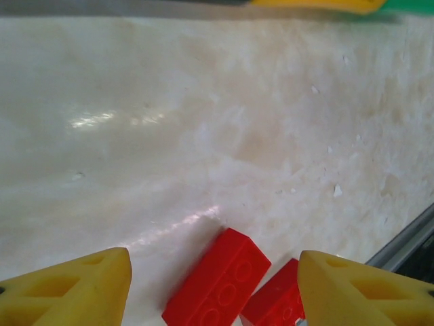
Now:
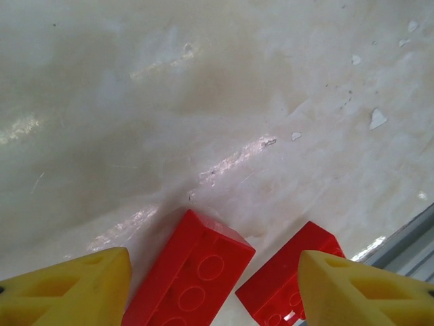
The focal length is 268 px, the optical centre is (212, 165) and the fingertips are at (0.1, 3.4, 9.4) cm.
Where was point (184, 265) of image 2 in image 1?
[229, 264]
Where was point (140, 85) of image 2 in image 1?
[219, 135]
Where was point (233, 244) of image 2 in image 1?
[261, 254]
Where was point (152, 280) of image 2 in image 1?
[196, 279]
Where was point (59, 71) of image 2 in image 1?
[179, 116]
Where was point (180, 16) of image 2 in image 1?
[248, 100]
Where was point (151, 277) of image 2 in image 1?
[193, 277]
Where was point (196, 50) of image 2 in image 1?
[251, 122]
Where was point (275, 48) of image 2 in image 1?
[290, 132]
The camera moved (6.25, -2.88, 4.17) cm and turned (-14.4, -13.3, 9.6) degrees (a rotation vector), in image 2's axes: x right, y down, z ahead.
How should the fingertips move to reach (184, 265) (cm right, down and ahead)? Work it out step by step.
Match in image 1: (229, 264)
Lens distortion: small
Corrected for the turn = (229, 264) rotated by (14.4, 13.3, -9.6) degrees = (302, 186)
Shift in x = 302 − 184 = 118 px
Pixels from centre = 302 − 212 = 90 px
Depth = (focal length × move right − pixels from centre × move ahead) ÷ shift = (268 × 6.25 − 90 × 4.17) ÷ 118 = (1675 − 375.3) ÷ 118 = 1299.7 ÷ 118 = 11.0 cm
Right of the camera = (x − centre x) × depth ÷ focal length = (184 − 212) × 11.0 ÷ 268 = -1.1 cm
Down from the camera = (y − centre y) × depth ÷ focal length = (265 − 165) × 11.0 ÷ 268 = 4.1 cm
Offset = (right, down, depth) − fingertips = (-1.1, 4.1, 11.0) − (0.1, 3.4, 9.4) = (-1.2, 0.7, 1.6) cm
Between the fingers? maybe
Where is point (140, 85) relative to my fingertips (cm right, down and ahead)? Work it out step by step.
Match in image 1: (219, 135)
Lens distortion: small
Corrected for the turn = (219, 135) rotated by (14.4, 13.3, -9.6) degrees = (274, 55)
Shift in x = 274 − 140 = 134 px
Pixels from centre = 274 − 212 = 62 px
Depth = (focal length × move right − pixels from centre × move ahead) ÷ shift = (268 × 6.25 − 62 × 4.17) ÷ 134 = (1675 − 258.54) ÷ 134 = 1416.46 ÷ 134 = 10.6 cm
Right of the camera = (x − centre x) × depth ÷ focal length = (140 − 212) × 10.6 ÷ 268 = -2.8 cm
Down from the camera = (y − centre y) × depth ÷ focal length = (85 − 165) × 10.6 ÷ 268 = -3.2 cm
Offset = (right, down, depth) − fingertips = (-2.8, -3.2, 10.6) − (0.1, 3.4, 9.4) = (-2.9, -6.6, 1.2) cm
Between the fingers? no
